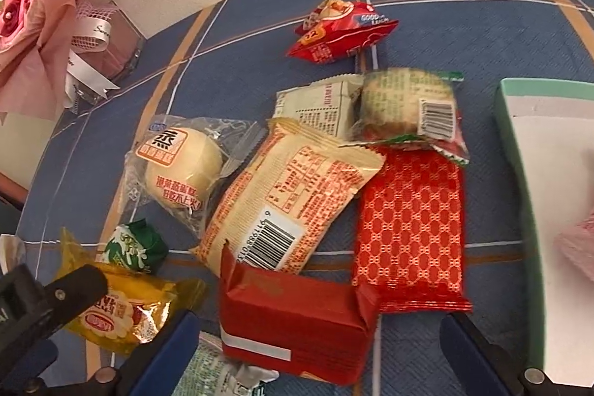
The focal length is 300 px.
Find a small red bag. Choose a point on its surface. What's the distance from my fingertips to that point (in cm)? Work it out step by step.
Where the fingertips would meet: at (319, 307), depth ≈ 12.9 cm
Small red bag: at (408, 238), depth ≈ 13.8 cm
Forward = object depth - fingertip depth = 13.8 - 12.9 = 0.9 cm
Right of the fingertips ≈ 4.2 cm
Down from the fingertips ≈ -3.0 cm
Distance = √(forward² + right² + down²) = √(0.9² + 4.2² + (-3.0)²) = 5.2 cm
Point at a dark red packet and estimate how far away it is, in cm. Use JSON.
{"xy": [285, 322], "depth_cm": 11.0}
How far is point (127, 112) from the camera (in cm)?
30.0
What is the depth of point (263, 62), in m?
0.235
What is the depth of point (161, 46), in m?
0.348
